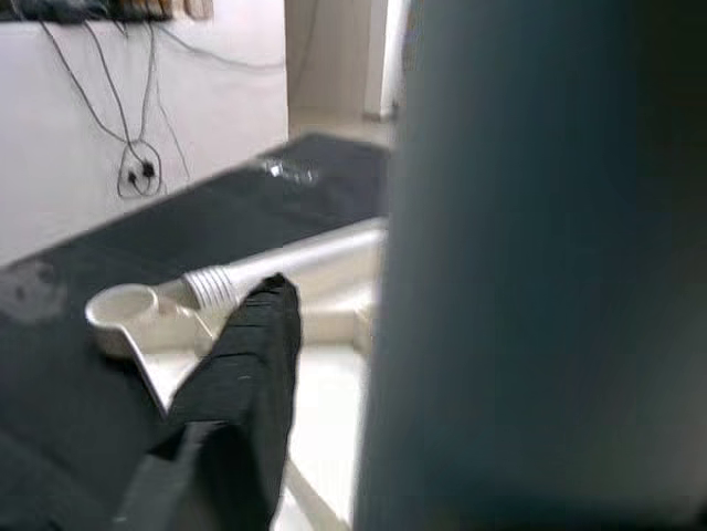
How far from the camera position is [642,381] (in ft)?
0.188

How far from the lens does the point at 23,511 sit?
0.908ft

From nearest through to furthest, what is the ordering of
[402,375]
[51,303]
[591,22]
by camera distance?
[591,22] < [402,375] < [51,303]

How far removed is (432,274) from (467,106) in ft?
0.072

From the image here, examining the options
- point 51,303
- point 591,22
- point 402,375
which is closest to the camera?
point 591,22

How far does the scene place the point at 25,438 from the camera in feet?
1.043

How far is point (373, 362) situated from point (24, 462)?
1.141 ft

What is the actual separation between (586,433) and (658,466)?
1.2 centimetres

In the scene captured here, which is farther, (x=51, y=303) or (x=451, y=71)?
(x=51, y=303)

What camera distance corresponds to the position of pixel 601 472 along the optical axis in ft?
0.205

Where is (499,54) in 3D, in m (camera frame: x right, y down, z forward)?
(0.016, -0.023, 0.050)

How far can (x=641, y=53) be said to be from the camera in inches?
1.87

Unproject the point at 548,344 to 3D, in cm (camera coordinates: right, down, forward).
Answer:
(2.4, 1.1, 5.7)

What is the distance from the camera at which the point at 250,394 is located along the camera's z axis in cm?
6.5

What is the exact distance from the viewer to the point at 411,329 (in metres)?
0.065

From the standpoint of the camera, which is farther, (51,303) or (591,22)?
(51,303)

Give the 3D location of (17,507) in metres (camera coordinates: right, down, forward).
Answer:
(-0.214, 0.155, 0.278)

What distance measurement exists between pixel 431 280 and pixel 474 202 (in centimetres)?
1.2

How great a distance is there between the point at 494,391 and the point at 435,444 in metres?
0.014

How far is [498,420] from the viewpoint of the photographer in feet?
0.205

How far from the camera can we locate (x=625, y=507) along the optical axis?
6.4 cm

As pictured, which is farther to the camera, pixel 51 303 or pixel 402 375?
pixel 51 303
